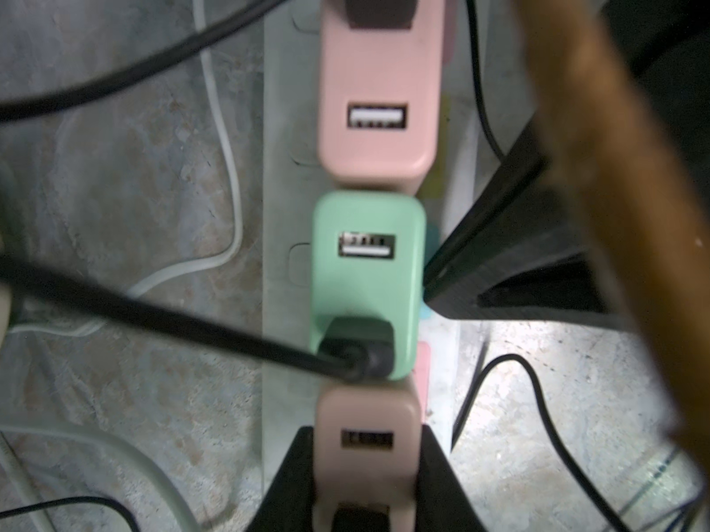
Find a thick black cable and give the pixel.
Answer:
(149,314)

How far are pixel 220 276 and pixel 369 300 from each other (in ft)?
0.331

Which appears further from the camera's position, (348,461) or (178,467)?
(178,467)

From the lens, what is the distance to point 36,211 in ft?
0.485

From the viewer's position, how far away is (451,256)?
0.298ft

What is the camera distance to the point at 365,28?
0.205ft

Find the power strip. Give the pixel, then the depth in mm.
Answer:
(276, 138), 109 mm

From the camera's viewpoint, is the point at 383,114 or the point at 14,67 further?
the point at 14,67

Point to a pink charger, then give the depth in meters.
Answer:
[366,465], 0.068 meters

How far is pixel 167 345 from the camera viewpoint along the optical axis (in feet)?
0.495

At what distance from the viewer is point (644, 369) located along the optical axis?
0.137m

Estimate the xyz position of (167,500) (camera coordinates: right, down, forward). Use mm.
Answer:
(-101, 118, 162)

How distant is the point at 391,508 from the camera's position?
62 mm

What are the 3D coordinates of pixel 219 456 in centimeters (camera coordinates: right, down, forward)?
(-7.1, 9.3, 15.7)

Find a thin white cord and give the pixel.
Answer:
[229, 161]

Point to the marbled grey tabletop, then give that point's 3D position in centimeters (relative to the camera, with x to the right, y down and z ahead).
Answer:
[126,184], at (-10.7, -3.6, 14.3)

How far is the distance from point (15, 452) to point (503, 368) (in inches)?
10.28

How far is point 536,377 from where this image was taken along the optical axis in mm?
141

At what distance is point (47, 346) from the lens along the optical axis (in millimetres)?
156

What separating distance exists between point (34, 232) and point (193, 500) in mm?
150

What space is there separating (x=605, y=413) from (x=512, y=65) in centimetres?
15.9

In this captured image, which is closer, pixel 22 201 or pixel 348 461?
pixel 348 461
